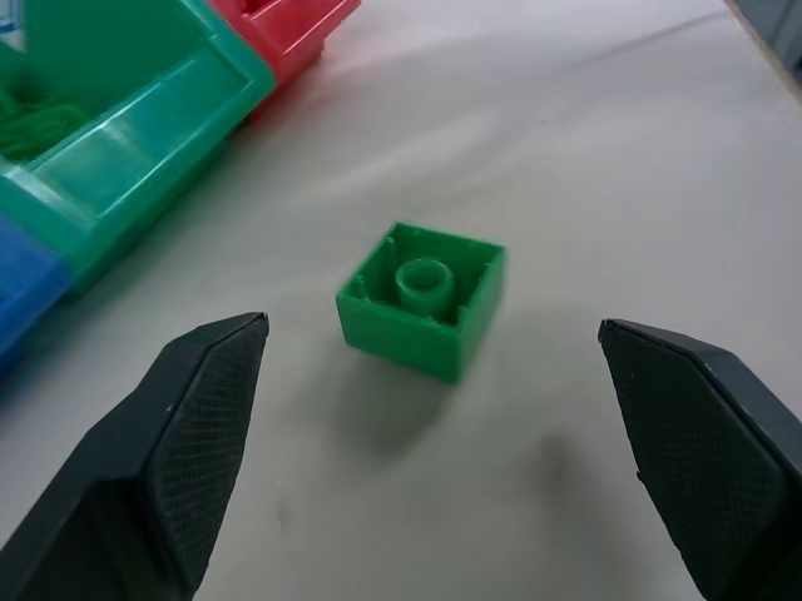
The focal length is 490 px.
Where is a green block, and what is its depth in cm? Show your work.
Location: (419, 303)
Edge pixels: (358, 271), (491, 320)
Size in the image = √((491 − 358)² + (320 − 271)²) = 142 px
Real size ≈ 3.7 cm
Distance from the camera = focal length × real size ÷ size in the image = 490 × 3.7 ÷ 142 = 12.8 cm
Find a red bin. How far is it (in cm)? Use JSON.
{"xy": [288, 31], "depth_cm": 21.7}
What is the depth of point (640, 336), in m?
0.087
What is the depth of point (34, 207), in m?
0.130
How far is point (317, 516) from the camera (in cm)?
10.5
